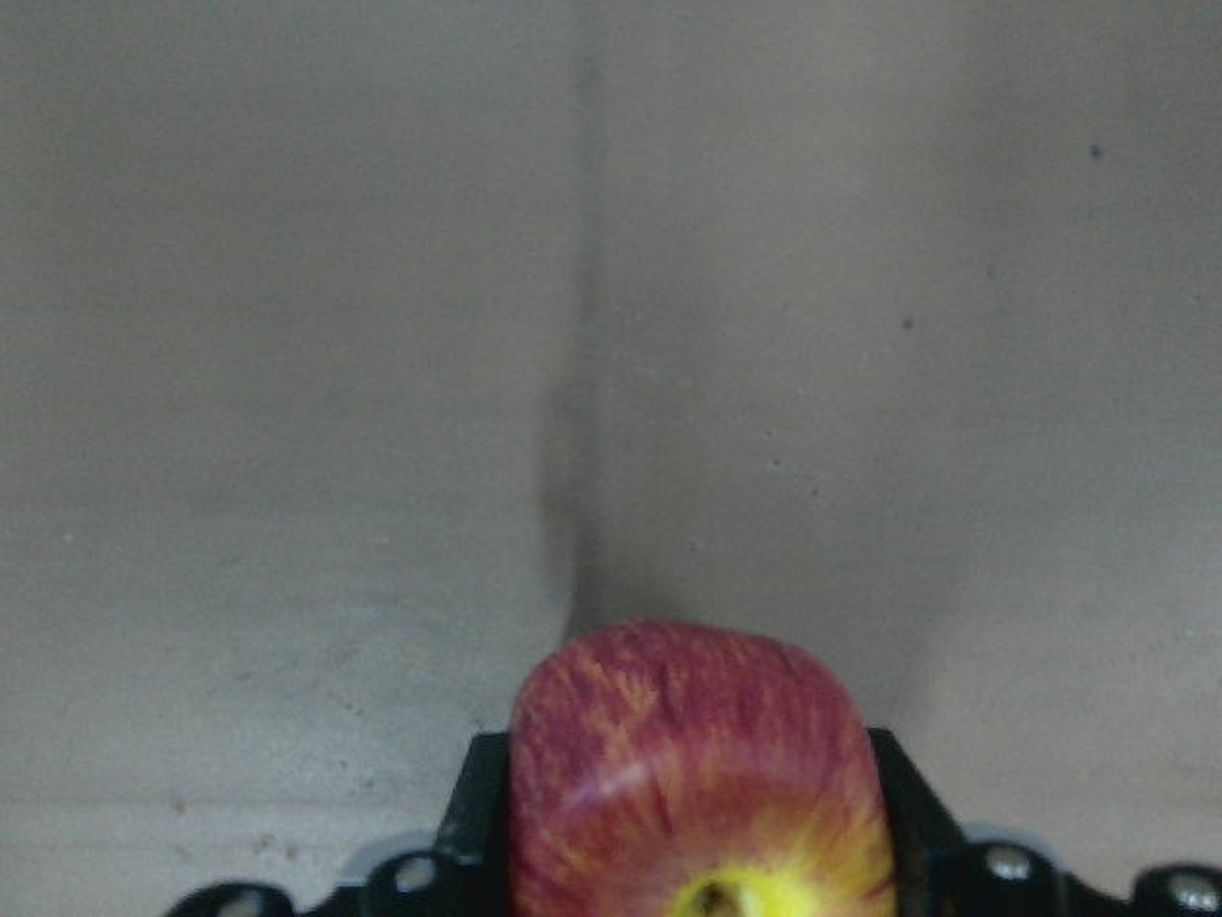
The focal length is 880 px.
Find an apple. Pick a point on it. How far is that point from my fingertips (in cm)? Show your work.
Where the fingertips would meet: at (682, 784), depth ≈ 16.0 cm
Apple: at (694, 774), depth ≈ 12.1 cm
Forward = object depth - fingertip depth = 12.1 - 16.0 = -3.9 cm
Right of the fingertips ≈ -0.1 cm
Down from the fingertips ≈ -1.6 cm
Straight-line distance = √(forward² + right² + down²) = √((-3.9)² + (-0.1)² + (-1.6)²) = 4.2 cm
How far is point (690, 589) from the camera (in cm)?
17.5
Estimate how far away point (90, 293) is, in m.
0.17
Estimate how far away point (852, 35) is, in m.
0.16
